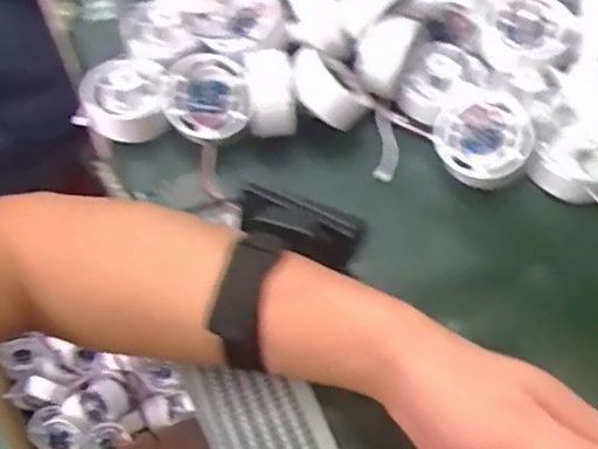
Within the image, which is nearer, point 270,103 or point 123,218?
point 123,218

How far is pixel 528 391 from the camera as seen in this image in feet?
0.90

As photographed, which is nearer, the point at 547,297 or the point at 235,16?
the point at 547,297

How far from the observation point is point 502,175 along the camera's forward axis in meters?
0.43

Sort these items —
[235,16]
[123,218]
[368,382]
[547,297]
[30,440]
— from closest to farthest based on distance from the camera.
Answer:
[368,382], [123,218], [547,297], [235,16], [30,440]

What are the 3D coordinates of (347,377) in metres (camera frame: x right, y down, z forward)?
(0.023, 0.071, 0.329)

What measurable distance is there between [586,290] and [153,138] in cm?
29.1

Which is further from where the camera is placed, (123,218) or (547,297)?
(547,297)

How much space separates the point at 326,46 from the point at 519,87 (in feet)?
0.44

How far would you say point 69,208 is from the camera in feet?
1.25

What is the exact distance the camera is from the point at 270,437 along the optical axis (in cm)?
35.9

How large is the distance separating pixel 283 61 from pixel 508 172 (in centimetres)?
15.7

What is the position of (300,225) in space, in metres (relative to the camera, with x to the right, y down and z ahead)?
(0.001, 0.000, 0.371)

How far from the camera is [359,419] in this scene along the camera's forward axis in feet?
1.23

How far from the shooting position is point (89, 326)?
0.36 metres

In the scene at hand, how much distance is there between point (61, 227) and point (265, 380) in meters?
0.13

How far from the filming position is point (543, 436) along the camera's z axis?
0.26m

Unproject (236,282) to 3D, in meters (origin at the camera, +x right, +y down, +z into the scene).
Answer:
(-0.030, 0.028, 0.335)

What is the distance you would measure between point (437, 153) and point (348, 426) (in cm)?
18.6

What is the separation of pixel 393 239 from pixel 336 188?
53mm

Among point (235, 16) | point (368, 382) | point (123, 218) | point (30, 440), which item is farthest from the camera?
point (30, 440)

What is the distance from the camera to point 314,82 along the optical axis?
45.2cm

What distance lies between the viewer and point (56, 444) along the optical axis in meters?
0.91
